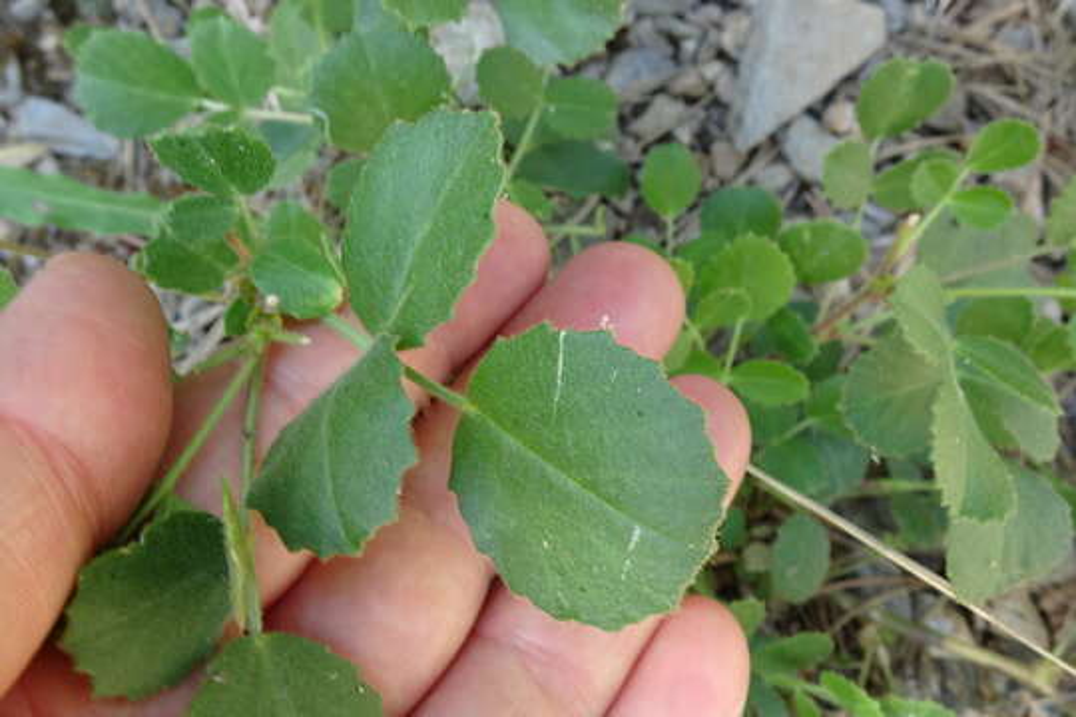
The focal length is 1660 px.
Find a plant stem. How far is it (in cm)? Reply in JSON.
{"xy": [190, 449], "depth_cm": 23.6}
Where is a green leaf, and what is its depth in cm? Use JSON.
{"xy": [586, 484], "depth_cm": 21.1}
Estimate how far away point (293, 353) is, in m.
0.26
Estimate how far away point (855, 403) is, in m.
0.26
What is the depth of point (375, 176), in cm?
22.2
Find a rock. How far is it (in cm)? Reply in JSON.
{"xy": [60, 130], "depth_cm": 34.5}
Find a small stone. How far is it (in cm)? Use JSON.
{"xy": [640, 72], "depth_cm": 33.7}
